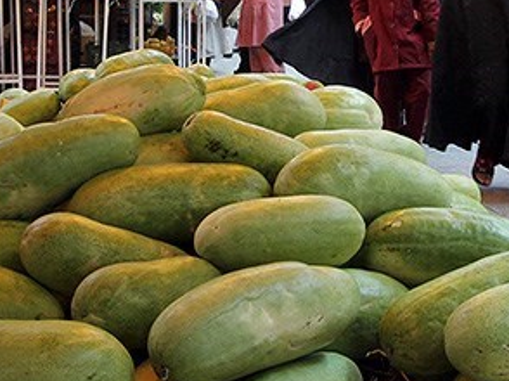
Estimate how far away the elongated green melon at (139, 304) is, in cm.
237.1
